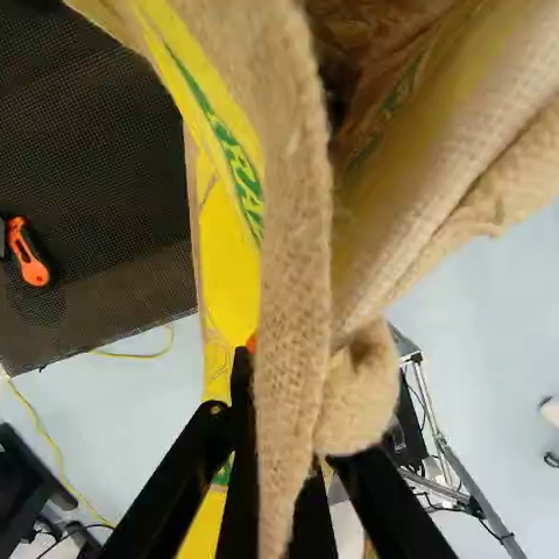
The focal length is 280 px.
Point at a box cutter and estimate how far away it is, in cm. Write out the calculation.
Position in the image: (29, 253)
Opposite edges: (9, 218), (42, 287)
Size in the image = √((42 - 9)² + (287 - 218)²) = 76 px
Real size ≈ 10.5 cm
Distance = focal length × real size / size in the image = 280 × 10.5 / 76 = 38.7 cm
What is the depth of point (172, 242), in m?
0.419
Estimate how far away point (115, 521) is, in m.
1.516
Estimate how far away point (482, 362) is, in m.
1.257
